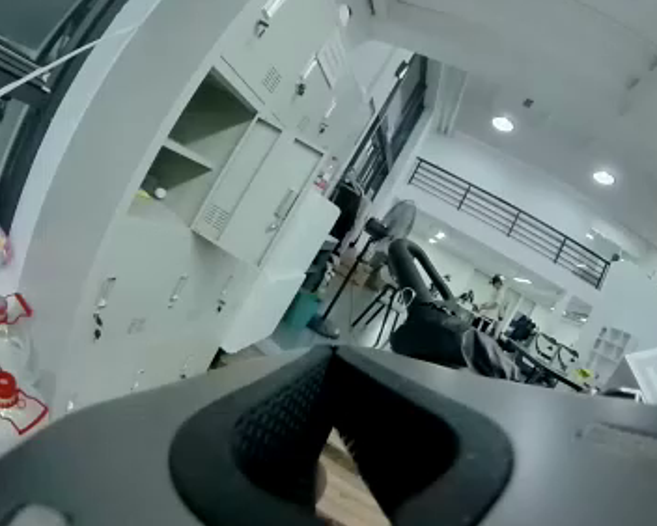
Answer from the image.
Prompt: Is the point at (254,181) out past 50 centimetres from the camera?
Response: yep

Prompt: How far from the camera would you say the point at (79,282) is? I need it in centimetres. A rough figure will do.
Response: Roughly 55 centimetres from the viewpoint.

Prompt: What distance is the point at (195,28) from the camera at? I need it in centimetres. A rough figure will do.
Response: Close to 49 centimetres.

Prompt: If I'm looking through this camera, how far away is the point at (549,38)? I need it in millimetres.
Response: Approximately 1081 millimetres.

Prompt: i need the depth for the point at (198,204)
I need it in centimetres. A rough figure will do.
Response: The point at (198,204) sits about 79 centimetres away.

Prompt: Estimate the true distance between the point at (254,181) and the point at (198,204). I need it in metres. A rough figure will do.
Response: Around 0.19 metres.

